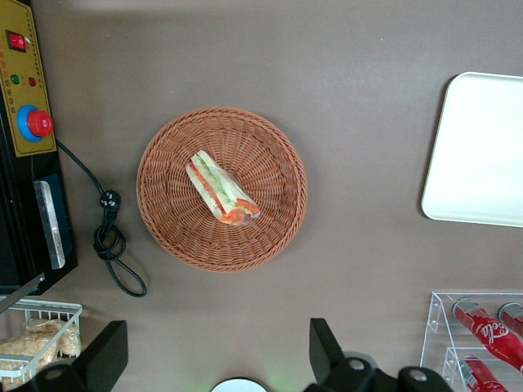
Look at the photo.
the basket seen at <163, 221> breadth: 298 mm.
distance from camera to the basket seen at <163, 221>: 580 mm.
